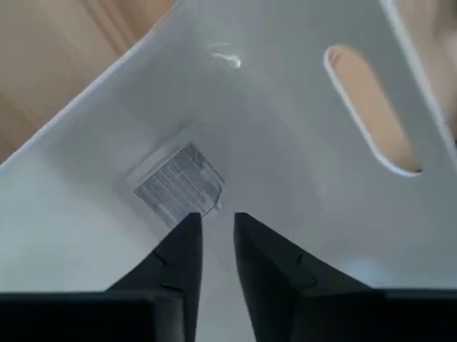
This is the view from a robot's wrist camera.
- How wide is the packet from the gripper's point of view? (in cm) Tell me briefly.
- Around 3.9 centimeters, I'd say.
- Depth of the packet from the viewer? (in cm) Tell me briefly.
- Roughly 15.9 centimeters.
- camera to the white tray distance pls
(in cm) Tell me briefly.
- The camera is 17.4 centimeters from the white tray.
- The packet at (179, 182) from the white tray at (282, 190), distance? (in cm) Tell me briefly.
- approx 6.0 centimeters
